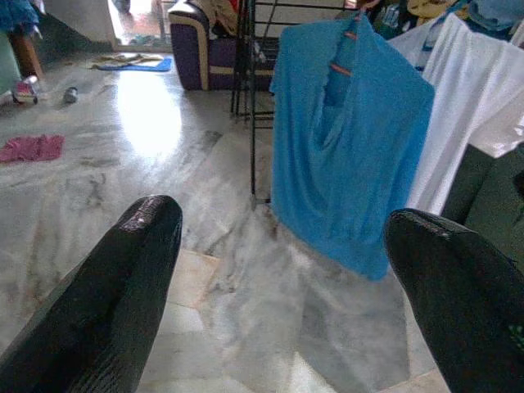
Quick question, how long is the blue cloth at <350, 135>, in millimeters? Probably 591 millimeters.
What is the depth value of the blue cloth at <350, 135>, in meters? About 0.751 meters from the camera.
